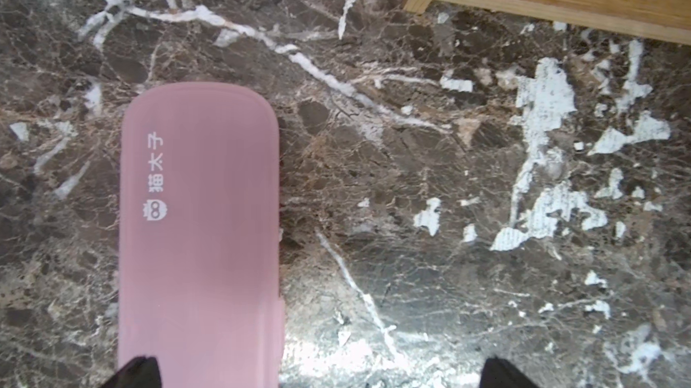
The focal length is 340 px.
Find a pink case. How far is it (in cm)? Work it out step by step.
Location: (202, 318)
Edges: (119, 285), (277, 285)
Size in pixels = 277 - 119 = 158 px
Actual size ~ 7.3 cm
Depth = focal length * actual size / size in pixels = 340 * 7.3 / 158 = 15.7 cm
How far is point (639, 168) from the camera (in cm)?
19.2
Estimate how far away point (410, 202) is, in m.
0.185
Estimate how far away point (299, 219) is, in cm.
18.3
